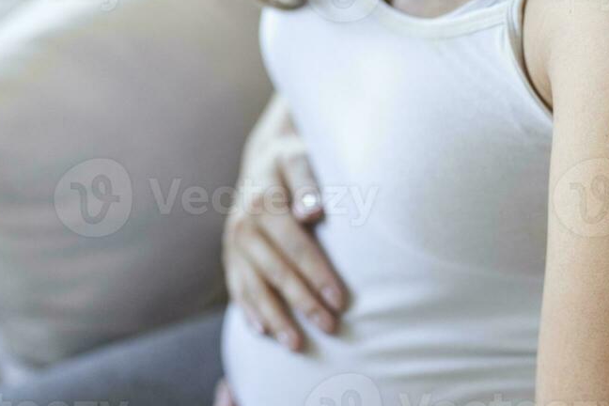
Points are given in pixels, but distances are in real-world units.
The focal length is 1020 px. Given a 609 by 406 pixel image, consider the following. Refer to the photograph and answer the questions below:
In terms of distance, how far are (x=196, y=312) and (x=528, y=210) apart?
0.58 metres

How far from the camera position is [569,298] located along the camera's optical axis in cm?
52

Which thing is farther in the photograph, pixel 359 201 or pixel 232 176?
pixel 232 176

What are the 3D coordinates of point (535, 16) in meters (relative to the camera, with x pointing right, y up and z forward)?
(0.13, 0.10, 0.55)

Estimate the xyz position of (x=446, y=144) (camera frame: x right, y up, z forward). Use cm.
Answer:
(9, 4, 62)

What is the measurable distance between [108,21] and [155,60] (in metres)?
0.06

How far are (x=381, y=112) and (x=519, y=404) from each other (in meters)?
0.23

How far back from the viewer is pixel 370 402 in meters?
0.75

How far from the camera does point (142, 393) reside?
0.95 m

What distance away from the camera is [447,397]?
0.72 m

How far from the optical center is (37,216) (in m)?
1.02

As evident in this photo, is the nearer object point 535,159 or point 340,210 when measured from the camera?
point 535,159

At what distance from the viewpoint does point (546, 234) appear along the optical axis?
0.64m

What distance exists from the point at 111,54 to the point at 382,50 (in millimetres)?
448

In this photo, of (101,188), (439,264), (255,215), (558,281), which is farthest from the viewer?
(101,188)

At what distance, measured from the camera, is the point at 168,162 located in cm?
105

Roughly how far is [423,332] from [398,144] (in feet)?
0.50

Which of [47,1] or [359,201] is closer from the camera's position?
[359,201]

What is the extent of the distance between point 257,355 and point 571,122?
0.41 m

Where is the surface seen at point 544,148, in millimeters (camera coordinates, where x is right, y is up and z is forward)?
(139, 31, 586)

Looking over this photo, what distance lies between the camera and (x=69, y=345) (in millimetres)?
1065

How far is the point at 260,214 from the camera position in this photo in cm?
86

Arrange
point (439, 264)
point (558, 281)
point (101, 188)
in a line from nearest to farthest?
point (558, 281)
point (439, 264)
point (101, 188)
